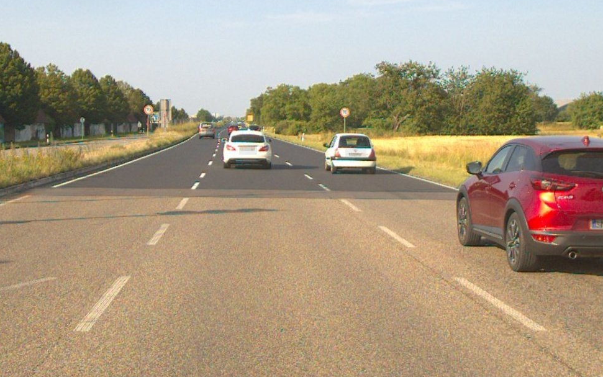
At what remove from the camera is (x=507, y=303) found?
9.43m

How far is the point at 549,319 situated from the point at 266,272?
11.8 ft

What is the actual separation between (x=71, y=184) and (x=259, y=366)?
21.1 m

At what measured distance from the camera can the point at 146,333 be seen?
25.4 feet

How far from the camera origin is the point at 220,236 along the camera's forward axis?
585 inches

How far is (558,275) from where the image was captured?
1130cm

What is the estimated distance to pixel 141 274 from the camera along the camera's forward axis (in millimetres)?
10853

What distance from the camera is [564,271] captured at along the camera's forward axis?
11.5 m

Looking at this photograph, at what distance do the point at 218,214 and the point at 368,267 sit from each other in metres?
7.29

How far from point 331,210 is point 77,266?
898 centimetres

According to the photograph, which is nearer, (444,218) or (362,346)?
(362,346)

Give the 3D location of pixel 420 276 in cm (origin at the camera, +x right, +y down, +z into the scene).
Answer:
(129, 91, 1108)

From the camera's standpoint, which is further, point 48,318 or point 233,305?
point 233,305

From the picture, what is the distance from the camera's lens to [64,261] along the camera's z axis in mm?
11823

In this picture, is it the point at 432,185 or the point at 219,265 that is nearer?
the point at 219,265

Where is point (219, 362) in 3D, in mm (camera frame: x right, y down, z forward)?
(-559, 1123, 6868)

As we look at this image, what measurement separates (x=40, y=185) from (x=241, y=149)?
12.1 metres

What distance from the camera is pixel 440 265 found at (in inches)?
472

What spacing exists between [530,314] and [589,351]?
1548 mm

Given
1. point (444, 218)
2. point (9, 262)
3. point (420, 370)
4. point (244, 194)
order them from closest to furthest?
point (420, 370) → point (9, 262) → point (444, 218) → point (244, 194)

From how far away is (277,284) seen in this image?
10346 millimetres

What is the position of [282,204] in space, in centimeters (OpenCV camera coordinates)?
(-41, 31, 2129)

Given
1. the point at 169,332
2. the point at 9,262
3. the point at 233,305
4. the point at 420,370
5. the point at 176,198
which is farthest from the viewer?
the point at 176,198
